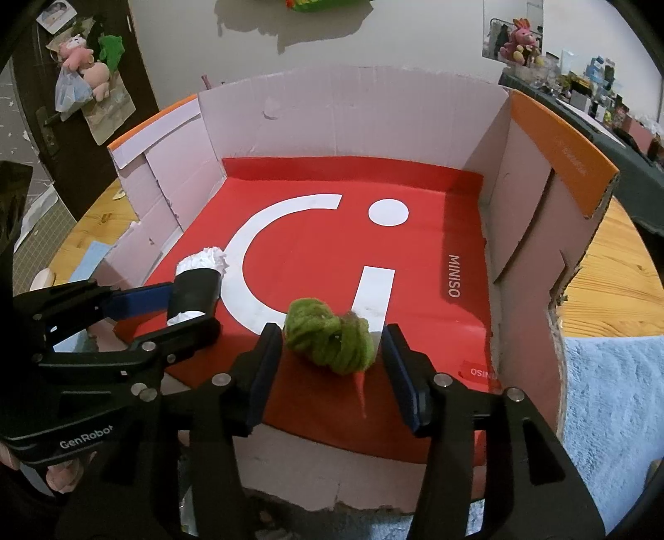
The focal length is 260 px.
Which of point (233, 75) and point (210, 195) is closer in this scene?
point (210, 195)

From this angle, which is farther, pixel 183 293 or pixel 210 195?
pixel 210 195

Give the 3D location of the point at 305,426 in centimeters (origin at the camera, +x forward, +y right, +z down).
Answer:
(10.6, -1.2, 7.7)

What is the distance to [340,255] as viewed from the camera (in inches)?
6.95

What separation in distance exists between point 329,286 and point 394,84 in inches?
5.92

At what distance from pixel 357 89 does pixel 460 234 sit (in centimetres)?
13.2

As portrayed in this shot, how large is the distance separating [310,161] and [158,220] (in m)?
0.15

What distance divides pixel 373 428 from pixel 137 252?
0.695 feet

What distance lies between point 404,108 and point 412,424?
19.0cm

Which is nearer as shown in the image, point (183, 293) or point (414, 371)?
point (414, 371)

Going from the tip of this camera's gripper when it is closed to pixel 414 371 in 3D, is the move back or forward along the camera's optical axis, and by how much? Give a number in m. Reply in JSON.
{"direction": "back", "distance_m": 0.048}

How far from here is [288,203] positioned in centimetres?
21.9

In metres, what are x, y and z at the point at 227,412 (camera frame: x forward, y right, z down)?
(0.065, -0.031, 0.045)

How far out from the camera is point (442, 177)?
188 mm

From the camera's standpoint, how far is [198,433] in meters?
0.05

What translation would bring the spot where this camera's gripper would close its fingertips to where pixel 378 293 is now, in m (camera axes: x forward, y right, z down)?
(0.024, 0.029, -0.020)

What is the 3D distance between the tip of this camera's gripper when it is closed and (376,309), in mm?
33

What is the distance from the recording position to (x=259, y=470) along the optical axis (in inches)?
3.57

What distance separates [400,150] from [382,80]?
0.06 metres

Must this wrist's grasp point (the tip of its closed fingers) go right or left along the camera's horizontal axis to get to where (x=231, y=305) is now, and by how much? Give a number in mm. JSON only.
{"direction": "left", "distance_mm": 65}

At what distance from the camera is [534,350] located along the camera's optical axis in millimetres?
89

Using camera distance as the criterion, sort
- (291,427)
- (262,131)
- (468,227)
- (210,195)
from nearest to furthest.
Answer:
1. (291,427)
2. (468,227)
3. (262,131)
4. (210,195)

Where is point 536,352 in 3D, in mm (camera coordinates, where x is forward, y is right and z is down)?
(88, 99, 41)

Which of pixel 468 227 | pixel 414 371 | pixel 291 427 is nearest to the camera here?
pixel 414 371

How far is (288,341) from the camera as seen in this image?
0.386ft

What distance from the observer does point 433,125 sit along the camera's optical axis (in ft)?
0.52

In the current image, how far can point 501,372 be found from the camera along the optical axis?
10.5 centimetres
